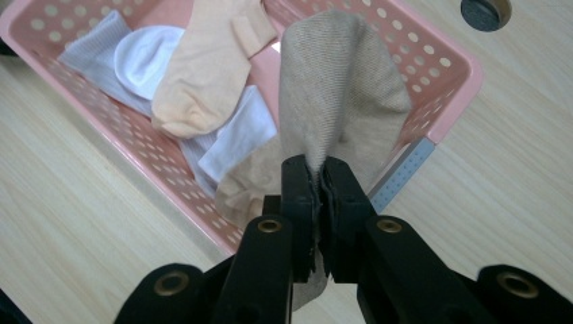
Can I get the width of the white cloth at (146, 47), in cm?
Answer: 4.7 centimetres
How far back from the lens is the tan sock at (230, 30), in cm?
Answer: 28.7 centimetres
